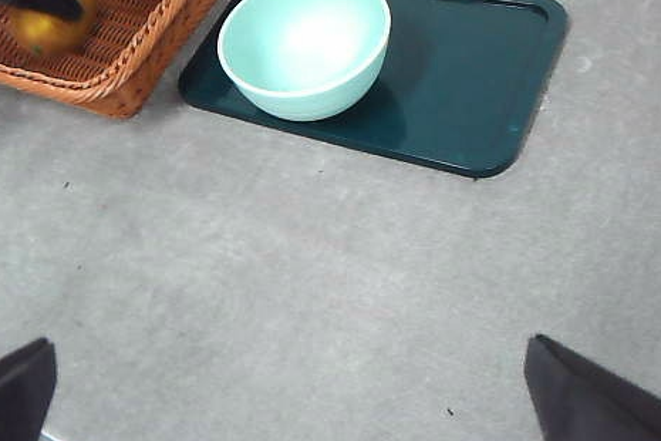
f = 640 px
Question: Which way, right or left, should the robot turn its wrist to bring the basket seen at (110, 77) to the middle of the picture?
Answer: Left

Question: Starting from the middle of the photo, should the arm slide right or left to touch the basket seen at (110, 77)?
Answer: Left

